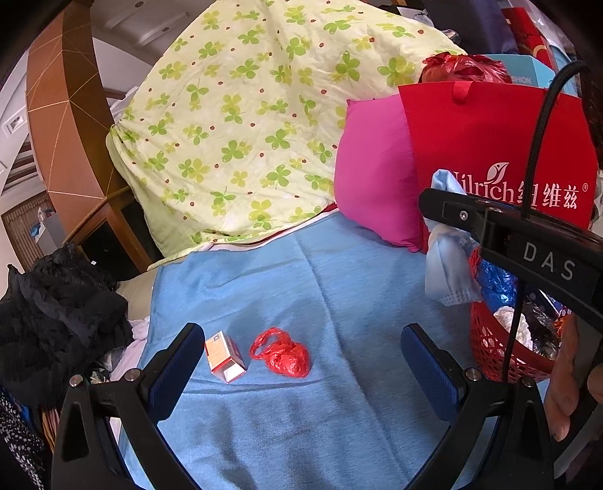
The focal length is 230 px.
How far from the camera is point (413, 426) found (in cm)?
19.7

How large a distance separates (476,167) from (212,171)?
0.94 meters

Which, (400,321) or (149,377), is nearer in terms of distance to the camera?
(149,377)

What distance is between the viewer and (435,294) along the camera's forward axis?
109 mm

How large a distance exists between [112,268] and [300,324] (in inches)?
40.25

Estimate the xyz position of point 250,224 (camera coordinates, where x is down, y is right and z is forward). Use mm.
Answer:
(-129, -192, 857)

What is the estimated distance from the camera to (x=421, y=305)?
342 millimetres

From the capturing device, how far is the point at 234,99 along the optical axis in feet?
2.59

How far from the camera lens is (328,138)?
78.7cm

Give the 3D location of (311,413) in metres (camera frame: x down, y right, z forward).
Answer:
(0.211, 0.015, 0.265)

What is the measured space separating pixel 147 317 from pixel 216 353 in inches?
17.93

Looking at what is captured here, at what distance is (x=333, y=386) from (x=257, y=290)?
0.32 meters

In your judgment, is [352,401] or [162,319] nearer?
[352,401]

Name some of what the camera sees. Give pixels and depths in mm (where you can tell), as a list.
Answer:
- masks [449, 271]: 100 mm
- green clover quilt [249, 124]: 849 mm
- crumpled red plastic bag [285, 356]: 306 mm
- pink pillow [373, 173]: 455 mm
- red Nilrich shopping bag [490, 151]
- basket [498, 351]

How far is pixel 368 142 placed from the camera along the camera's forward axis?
1.550 feet

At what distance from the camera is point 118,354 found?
0.53 meters

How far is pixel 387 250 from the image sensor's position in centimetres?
49.5

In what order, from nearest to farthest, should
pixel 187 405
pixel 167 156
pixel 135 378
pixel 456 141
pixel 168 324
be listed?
pixel 135 378 < pixel 456 141 < pixel 187 405 < pixel 168 324 < pixel 167 156
